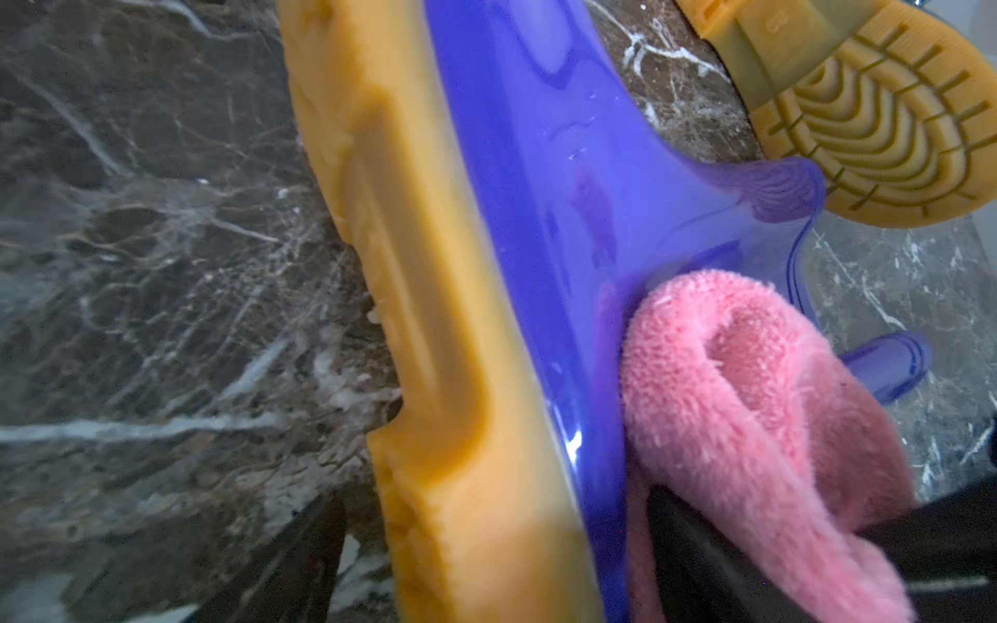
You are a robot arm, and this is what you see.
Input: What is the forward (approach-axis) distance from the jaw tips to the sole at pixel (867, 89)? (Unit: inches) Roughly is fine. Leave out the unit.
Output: 6
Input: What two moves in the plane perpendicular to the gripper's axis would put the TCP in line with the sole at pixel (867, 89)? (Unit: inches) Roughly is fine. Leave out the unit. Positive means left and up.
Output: -8, +4
